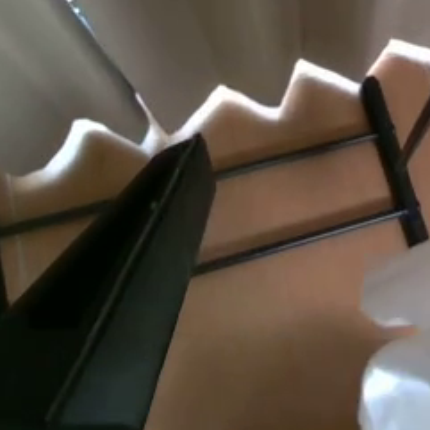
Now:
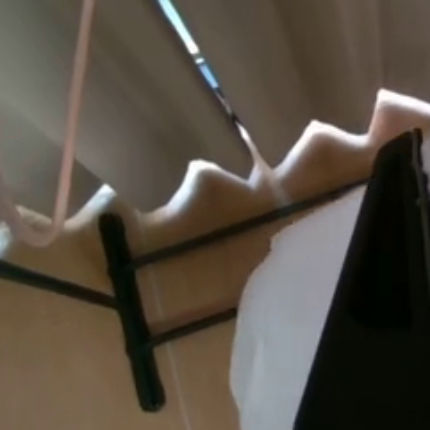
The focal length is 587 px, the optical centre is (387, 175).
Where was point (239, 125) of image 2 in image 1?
[133, 88]
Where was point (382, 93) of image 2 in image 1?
[300, 65]
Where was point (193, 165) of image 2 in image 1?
[77, 124]
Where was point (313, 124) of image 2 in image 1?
[219, 90]
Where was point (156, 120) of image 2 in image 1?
[25, 71]
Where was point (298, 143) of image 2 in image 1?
[201, 109]
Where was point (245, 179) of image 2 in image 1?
[138, 144]
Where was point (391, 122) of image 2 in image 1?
[307, 96]
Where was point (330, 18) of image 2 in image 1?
out of view
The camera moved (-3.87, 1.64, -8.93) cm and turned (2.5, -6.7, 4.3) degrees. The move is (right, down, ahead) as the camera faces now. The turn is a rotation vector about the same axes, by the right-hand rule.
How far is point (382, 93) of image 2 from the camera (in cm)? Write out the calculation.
In image 1: (300, 65)
Lens distortion: small
Without the rotation = (300, 65) rotated by (-2.5, 6.7, -4.3) degrees = (363, 97)
Parallax in x = 363 - 382 = -19 px
Pixels from centre = 363 - 387 = -24 px
Depth = (focal length × move right - pixels from centre × move ahead) / parallax = (587 × (-3.87) - (-24) × (-8.93)) / (-19) = (-2271.69 - 214.32) / (-19) = -2486.01 / (-19) = 130.8 cm
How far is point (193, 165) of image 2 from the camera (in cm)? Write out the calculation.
In image 1: (77, 124)
Lens distortion: small
Without the rotation = (77, 124) rotated by (-2.5, 6.7, -4.3) degrees = (159, 171)
Parallax in x = 159 - 193 = -34 px
Pixels from centre = 159 - 387 = -228 px
Depth = (focal length × move right - pixels from centre × move ahead) / parallax = (587 × (-3.87) - (-228) × (-8.93)) / (-34) = (-2271.69 - 2036.04) / (-34) = -4307.73 / (-34) = 126.7 cm
